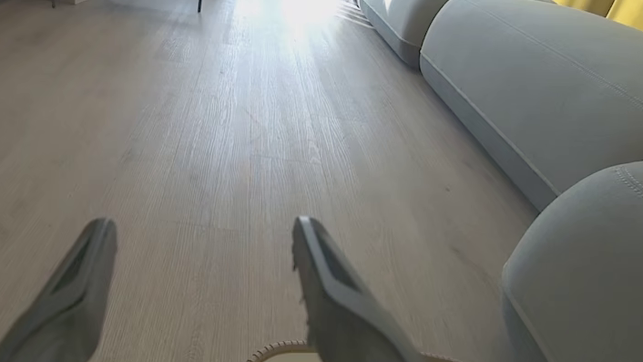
1. Estimate the camera's range to the spot at pixel x=588, y=19. Roughly is fine.
It's 1.5 meters away.
2. Find the real distance, not the image one, between the spot at pixel x=588, y=19 and the spot at pixel x=177, y=112. Roughly is fine.
Close to 1.2 meters.
3. What's the length of the vector from the spot at pixel x=356, y=104 to the spot at pixel x=408, y=8? Roughly is fine.
0.7 meters or so.
4. Looking at this photo, is the spot at pixel x=408, y=8 or the spot at pixel x=356, y=104 farther from where the picture was taken?
The spot at pixel x=408, y=8 is the more distant one.
5. Distance from camera to the spot at pixel x=131, y=115: does it exceed 2 meters?
No
6. What's the camera depth reading for the spot at pixel x=177, y=112? Roughly is fine.
It's roughly 1.2 meters from the lens.
